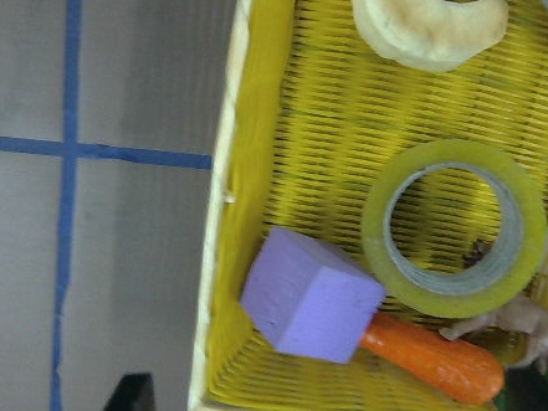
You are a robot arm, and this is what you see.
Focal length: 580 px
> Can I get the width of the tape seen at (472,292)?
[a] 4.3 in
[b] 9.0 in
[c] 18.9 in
[a]
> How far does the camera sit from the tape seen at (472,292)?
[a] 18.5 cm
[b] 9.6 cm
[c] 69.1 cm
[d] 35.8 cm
[d]
